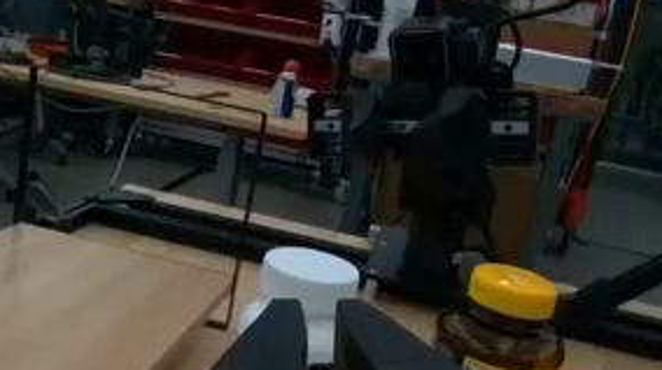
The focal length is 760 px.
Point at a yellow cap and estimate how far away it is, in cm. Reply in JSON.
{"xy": [513, 292], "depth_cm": 41.0}
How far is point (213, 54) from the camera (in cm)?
367.0
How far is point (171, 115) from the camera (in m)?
2.328
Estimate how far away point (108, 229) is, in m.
0.849
